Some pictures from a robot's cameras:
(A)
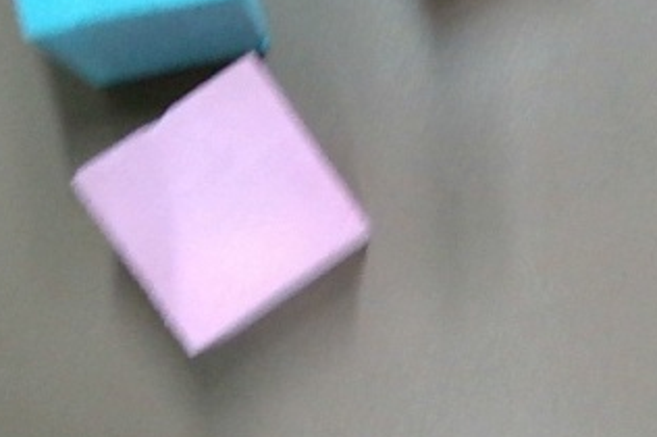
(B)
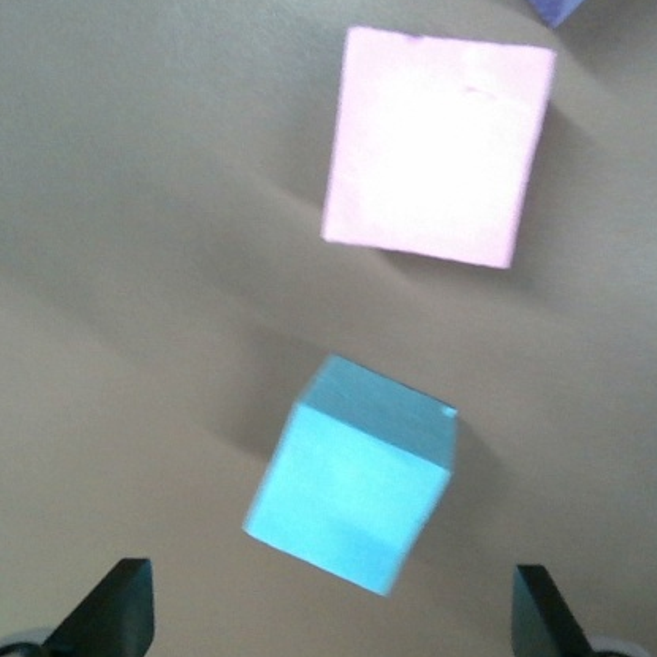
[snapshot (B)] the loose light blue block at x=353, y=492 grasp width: 6.0 centimeters
